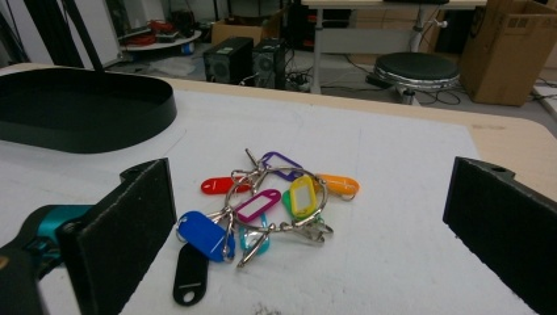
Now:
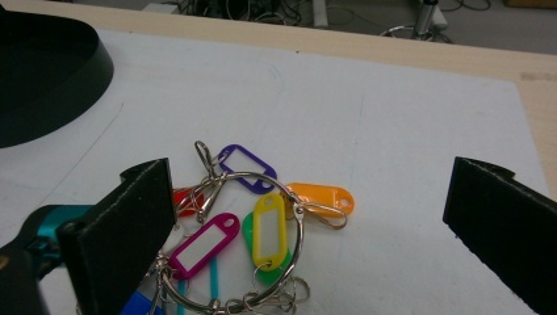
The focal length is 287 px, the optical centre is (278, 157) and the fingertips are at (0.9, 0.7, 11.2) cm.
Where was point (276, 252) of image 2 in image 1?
[308, 205]
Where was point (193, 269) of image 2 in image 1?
[250, 217]
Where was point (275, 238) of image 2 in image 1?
[307, 198]
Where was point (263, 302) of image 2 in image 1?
[302, 226]
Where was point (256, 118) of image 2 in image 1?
[286, 139]
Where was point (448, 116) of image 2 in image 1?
[421, 142]
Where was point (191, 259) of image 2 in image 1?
[248, 212]
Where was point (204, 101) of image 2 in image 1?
[247, 129]
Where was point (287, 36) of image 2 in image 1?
[303, 96]
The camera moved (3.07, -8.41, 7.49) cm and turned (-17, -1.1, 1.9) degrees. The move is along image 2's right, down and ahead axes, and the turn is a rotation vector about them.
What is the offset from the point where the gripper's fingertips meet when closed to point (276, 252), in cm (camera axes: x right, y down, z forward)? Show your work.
Match in image 1: (308, 205)
Lens distortion: small
Corrected for the turn = (308, 205) rotated by (17, 1.1, -1.9) degrees = (314, 118)
Shift in y = 118 - 252 = -134 px
Pixels from centre = 118 - 157 = -39 px
Depth = (focal length × move down - pixels from centre × move ahead) / shift = (287 × (-8.41) - (-39) × 7.49) / (-134) = (-2413.67 - (-292.11)) / (-134) = -2121.56 / (-134) = 15.8 cm
Right of the camera = (x - centre x) × depth / focal length = (276 - 278) × 15.8 / 287 = -0.1 cm
Down from the camera = (y - centre y) × depth / focal length = (252 - 157) × 15.8 / 287 = 5.2 cm
From the fingertips = (right, down, depth) - fingertips = (-0.1, 5.2, 15.8) - (0.9, 0.7, 11.2) = (-1.0, 4.5, 4.6) cm
If I closed now, would that point be between the fingertips? no
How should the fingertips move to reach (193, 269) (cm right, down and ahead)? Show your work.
Match in image 1: (250, 217)
Lens distortion: small
Corrected for the turn = (250, 217) rotated by (17, 1.1, -1.9) degrees = (257, 132)
Shift in y = 132 - 269 = -137 px
Pixels from centre = 132 - 157 = -25 px
Depth = (focal length × move down - pixels from centre × move ahead) / shift = (287 × (-8.41) - (-25) × 7.49) / (-137) = (-2413.67 - (-187.25)) / (-137) = -2226.42 / (-137) = 16.3 cm
Right of the camera = (x - centre x) × depth / focal length = (193 - 278) × 16.3 / 287 = -4.8 cm
Down from the camera = (y - centre y) × depth / focal length = (269 - 157) × 16.3 / 287 = 6.4 cm
From the fingertips = (right, down, depth) - fingertips = (-4.8, 6.4, 16.3) - (0.9, 0.7, 11.2) = (-5.7, 5.7, 5.1) cm
If I closed now, would that point be between the fingertips? no
